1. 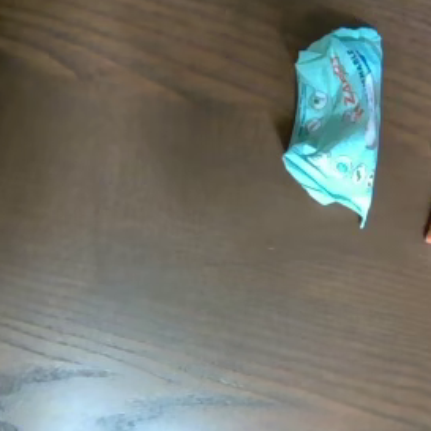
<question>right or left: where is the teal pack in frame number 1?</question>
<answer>right</answer>
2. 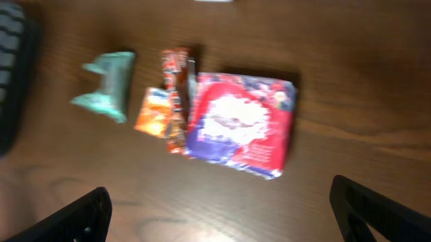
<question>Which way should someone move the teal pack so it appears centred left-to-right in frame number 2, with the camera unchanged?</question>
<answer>right</answer>
